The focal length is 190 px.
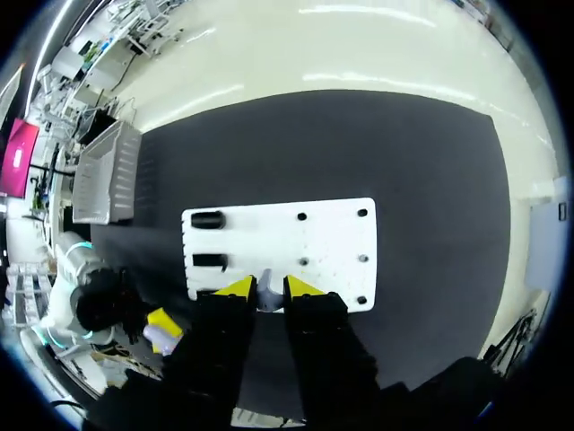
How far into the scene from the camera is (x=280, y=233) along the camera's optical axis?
0.26m

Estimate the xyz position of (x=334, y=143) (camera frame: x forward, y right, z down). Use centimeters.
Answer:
(25.3, 8.4, -9.5)

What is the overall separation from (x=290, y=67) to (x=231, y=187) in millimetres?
1319

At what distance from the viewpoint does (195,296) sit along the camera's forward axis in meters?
0.28

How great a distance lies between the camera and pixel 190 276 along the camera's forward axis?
11.22 inches

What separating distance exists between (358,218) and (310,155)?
0.11 m

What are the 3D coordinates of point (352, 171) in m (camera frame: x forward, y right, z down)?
(0.244, 0.104, -0.052)

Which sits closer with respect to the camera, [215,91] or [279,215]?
[279,215]

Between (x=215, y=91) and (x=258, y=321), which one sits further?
(x=215, y=91)

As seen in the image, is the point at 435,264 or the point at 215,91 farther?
the point at 215,91

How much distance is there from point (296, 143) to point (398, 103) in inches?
7.66

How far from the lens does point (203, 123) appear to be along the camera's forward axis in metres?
0.31

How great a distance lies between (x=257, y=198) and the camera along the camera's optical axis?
0.27 meters

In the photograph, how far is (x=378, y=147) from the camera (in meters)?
0.24

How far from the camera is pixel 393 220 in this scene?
0.23 metres

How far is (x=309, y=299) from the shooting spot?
87 millimetres

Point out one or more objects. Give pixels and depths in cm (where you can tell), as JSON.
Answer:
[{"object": "board", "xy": [331, 242], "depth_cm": 23.9}, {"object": "small pale earbud", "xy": [266, 296]}]

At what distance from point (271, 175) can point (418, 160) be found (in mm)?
228
